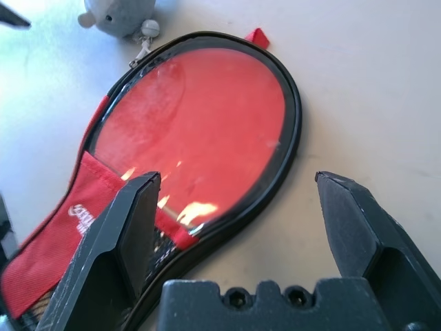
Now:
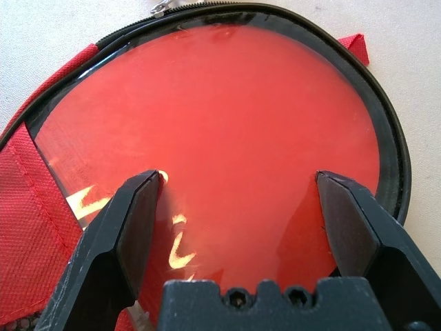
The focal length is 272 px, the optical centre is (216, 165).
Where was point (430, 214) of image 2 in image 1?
[313, 118]
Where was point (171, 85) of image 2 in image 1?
[158, 109]
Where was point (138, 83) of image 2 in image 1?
[140, 114]
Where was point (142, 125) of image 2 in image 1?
[149, 133]
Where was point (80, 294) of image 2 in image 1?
on the gripper
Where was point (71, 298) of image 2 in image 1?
on the gripper
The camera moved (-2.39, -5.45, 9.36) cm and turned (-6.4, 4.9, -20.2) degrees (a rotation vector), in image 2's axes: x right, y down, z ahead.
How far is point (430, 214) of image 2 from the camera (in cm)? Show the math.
In image 1: (313, 118)
Lens distortion: small
Without the rotation = (313, 118) rotated by (6.4, -4.9, 20.2) degrees = (305, 121)
Parallax in x = 305 - 430 = -125 px
Pixels from centre = 305 - 216 = 89 px
Depth = (focal length · move right - pixels from centre · move ahead) / parallax = (272 · (-2.39) - 89 · 9.36) / (-125) = (-650.08 - 833.04) / (-125) = -1483.12 / (-125) = 11.9 cm
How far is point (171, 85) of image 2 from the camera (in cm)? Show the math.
In image 1: (158, 109)
Lens distortion: small
Without the rotation = (158, 109) rotated by (6.4, -4.9, 20.2) degrees = (161, 54)
Parallax in y = 54 - 85 = -31 px
Pixels from centre = 54 - 165 = -111 px
Depth = (focal length · move down - pixels from centre · move ahead) / parallax = (272 · (-5.45) - (-111) · 9.36) / (-31) = (-1482.4 - (-1038.96)) / (-31) = -443.44 / (-31) = 14.3 cm
